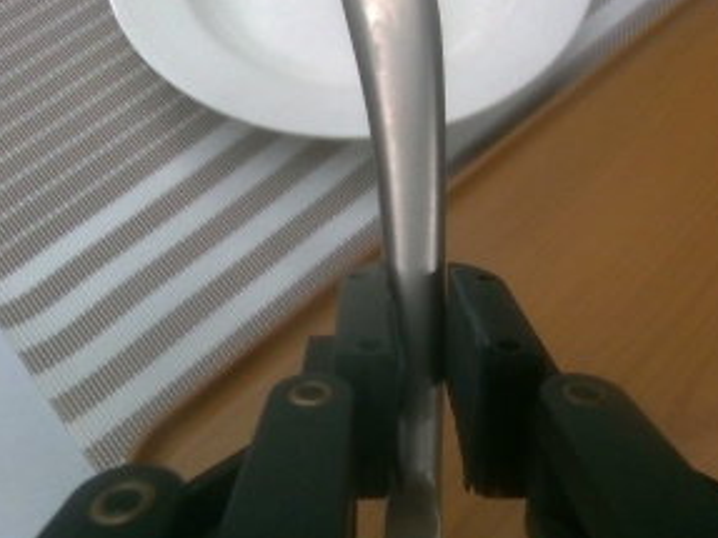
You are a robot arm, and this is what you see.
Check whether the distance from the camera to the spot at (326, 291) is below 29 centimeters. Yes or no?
yes

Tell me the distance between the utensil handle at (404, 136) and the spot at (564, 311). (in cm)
around 13.8 centimeters

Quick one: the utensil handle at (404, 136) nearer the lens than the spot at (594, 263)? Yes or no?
yes

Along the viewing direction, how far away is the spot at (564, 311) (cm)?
around 20.8 centimeters

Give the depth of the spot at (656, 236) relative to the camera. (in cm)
around 21.9 centimeters

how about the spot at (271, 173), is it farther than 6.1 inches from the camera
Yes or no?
yes

